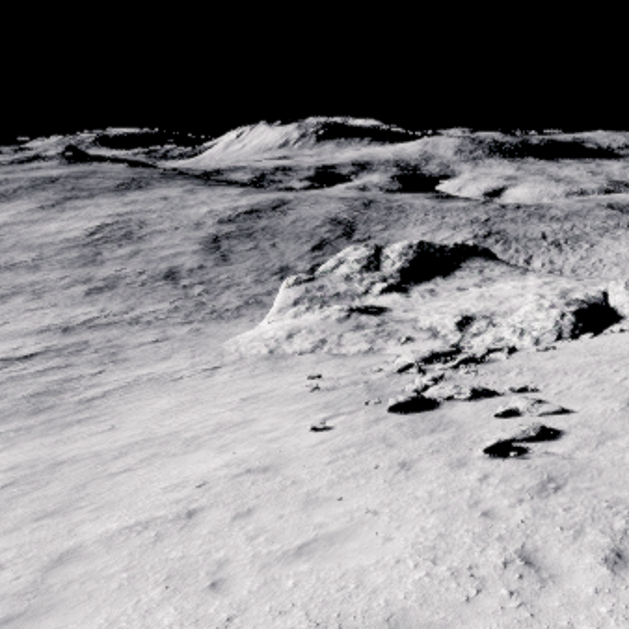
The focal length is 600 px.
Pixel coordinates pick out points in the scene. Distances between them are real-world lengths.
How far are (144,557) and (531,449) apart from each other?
7.33 meters

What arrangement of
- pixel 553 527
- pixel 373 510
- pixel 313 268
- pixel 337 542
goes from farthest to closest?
pixel 313 268, pixel 373 510, pixel 337 542, pixel 553 527

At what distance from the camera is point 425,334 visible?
30630 millimetres

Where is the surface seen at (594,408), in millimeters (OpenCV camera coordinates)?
(6481, 2143, 13754)

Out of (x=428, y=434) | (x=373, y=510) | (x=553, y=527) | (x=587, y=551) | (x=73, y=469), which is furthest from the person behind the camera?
(x=73, y=469)

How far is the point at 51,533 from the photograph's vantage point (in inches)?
437

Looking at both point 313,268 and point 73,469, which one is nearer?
point 73,469

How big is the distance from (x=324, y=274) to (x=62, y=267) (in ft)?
116

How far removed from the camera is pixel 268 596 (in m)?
7.87

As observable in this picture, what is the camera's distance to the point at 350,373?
24091 millimetres

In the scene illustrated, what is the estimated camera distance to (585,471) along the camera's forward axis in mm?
10274

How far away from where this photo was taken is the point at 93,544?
10.3m

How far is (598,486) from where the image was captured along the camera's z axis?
9607mm

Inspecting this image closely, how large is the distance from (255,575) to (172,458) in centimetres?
685

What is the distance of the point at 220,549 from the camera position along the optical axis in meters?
9.44

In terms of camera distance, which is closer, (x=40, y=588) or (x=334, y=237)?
(x=40, y=588)

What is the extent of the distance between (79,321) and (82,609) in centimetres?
3988

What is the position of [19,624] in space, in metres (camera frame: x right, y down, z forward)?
(-3.86, 4.05, 8.13)

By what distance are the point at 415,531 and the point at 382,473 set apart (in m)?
2.64

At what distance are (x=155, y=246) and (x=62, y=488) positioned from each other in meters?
65.1

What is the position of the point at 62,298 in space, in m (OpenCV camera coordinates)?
(-22.57, -1.53, 53.93)

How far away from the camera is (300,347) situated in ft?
103

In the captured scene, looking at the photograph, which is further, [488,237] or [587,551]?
[488,237]
